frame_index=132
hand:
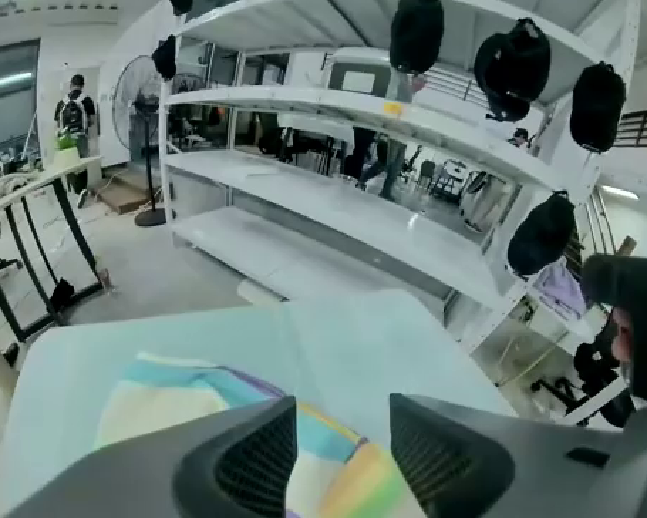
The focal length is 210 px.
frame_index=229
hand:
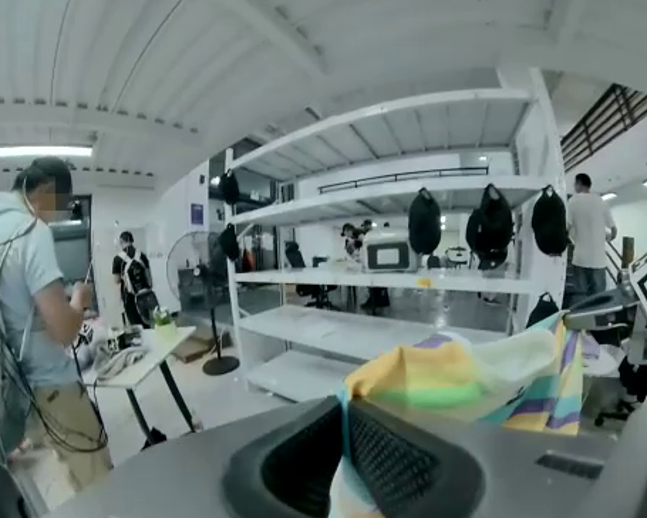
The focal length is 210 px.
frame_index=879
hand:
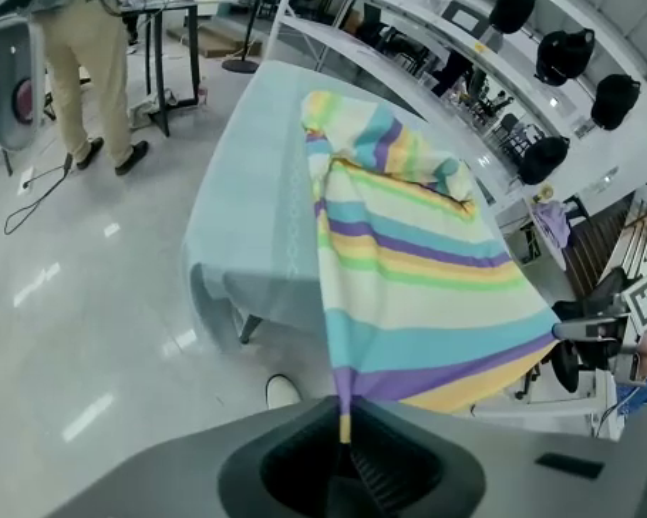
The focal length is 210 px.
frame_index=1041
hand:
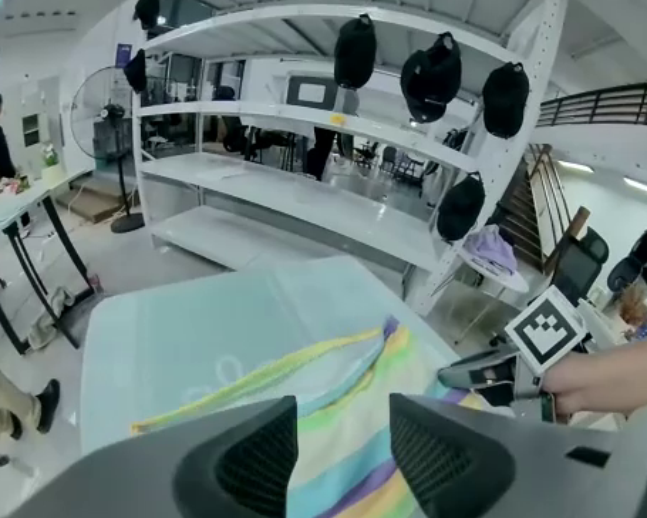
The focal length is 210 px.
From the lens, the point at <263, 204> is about 101 cm away.
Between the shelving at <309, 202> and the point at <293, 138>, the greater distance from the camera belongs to the point at <293, 138>.
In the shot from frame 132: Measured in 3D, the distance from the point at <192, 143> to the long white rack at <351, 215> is 491 cm.
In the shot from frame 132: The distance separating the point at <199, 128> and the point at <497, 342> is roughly 623 cm.
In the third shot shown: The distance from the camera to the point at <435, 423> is 6 cm.
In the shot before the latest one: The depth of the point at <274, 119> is 32 cm.
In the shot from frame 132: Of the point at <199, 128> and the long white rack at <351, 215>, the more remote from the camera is the point at <199, 128>.
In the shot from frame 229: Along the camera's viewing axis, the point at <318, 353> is 193 cm out.
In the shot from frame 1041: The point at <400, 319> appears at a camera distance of 43 cm.
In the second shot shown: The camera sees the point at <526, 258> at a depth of 98 cm.
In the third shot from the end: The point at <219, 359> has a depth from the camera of 209 cm.
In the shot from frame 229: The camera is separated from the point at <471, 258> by 486 cm.
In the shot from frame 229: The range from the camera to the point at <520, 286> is 66 cm.
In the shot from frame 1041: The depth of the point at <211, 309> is 35 cm.
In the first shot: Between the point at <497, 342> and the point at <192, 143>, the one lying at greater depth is the point at <192, 143>.
